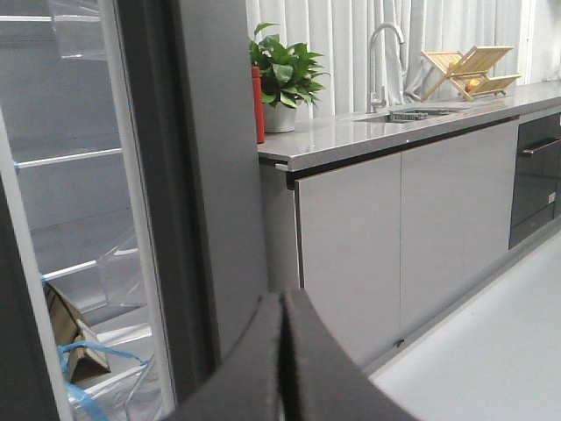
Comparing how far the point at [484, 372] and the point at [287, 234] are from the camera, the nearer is the point at [287, 234].
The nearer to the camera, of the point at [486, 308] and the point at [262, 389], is the point at [262, 389].
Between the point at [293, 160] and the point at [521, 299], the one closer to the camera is the point at [293, 160].
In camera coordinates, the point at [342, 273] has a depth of 1.4 m.
